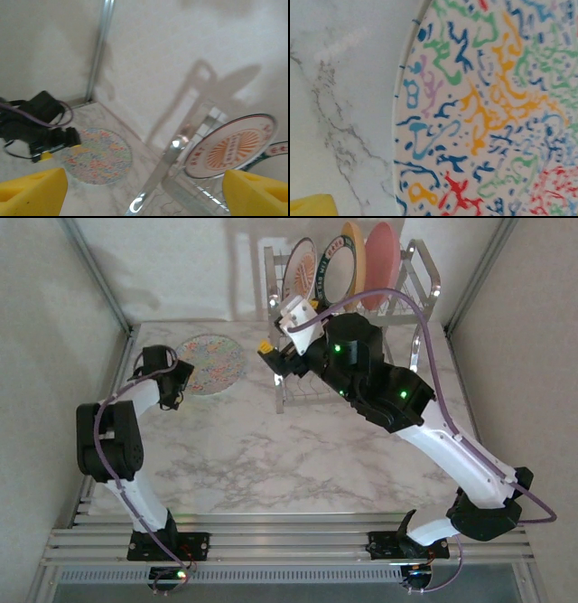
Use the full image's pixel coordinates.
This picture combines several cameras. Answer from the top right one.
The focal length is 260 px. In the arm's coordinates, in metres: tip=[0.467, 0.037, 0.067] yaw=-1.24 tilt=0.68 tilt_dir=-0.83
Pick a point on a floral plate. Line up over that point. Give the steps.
Floral plate: at (522, 136)
Spot straight below the gripper: (421, 182)
Gap right in the picture ≈ 0.069 m
Gap up in the picture ≈ 0.009 m
Picture right, in the arm's axes = (cos(yaw), sin(yaw)) = (cos(-1.24), sin(-1.24)) = (0.325, -0.946)
Picture up, in the arm's axes = (-sin(yaw), cos(yaw)) = (0.946, 0.325)
Move = gap right × picture right + gap up × picture up = 0.069 × (0.325, -0.946) + 0.009 × (0.946, 0.325) = (0.031, -0.062) m
Goal = tip + move = (0.467, 0.037) + (0.031, -0.062) = (0.498, -0.025) m
Distance to move = √(0.031² + (-0.062)²) = 0.069 m
Already lined up (within 0.02 m)? 0.069 ≥ 0.02, so no
